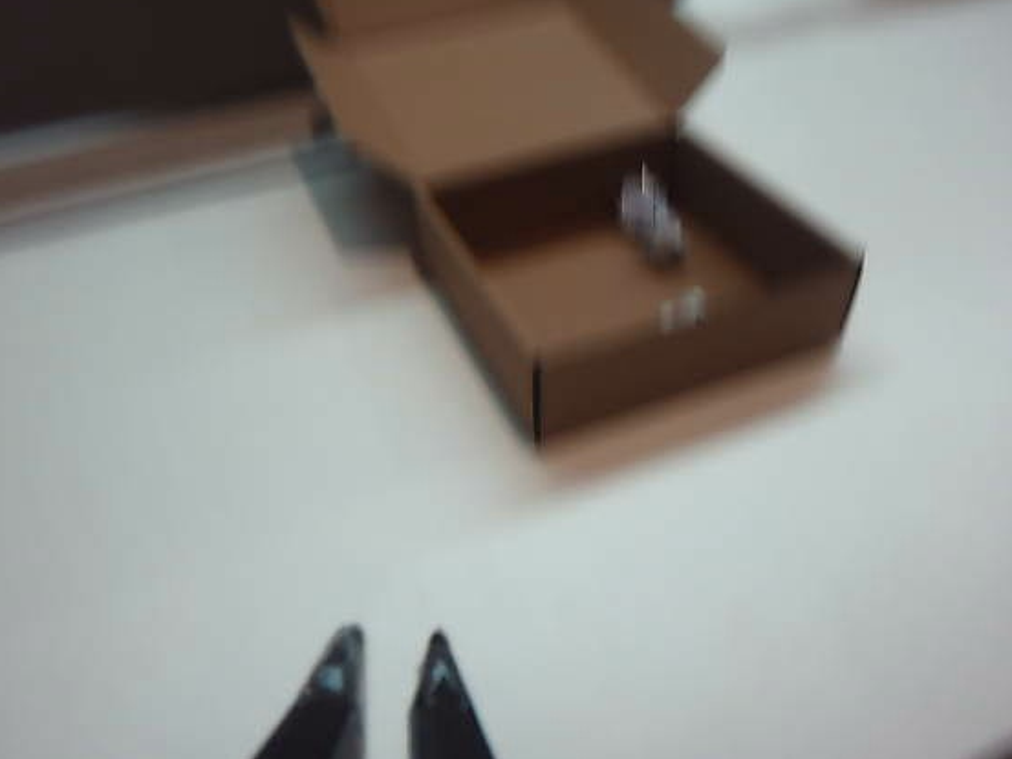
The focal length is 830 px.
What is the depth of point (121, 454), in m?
0.46
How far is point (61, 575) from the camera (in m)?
0.40
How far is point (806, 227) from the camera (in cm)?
50.6
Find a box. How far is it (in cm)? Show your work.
Position in the image: (509, 72)
Edges: (419, 249), (713, 67)
Size in pixels = sqrt((713 - 419)^2 + (249 - 67)^2) = 346 px
True size ≈ 25.6 cm
Depth = focal length * true size / size in pixels = 830 * 25.6 / 346 = 61.4 cm
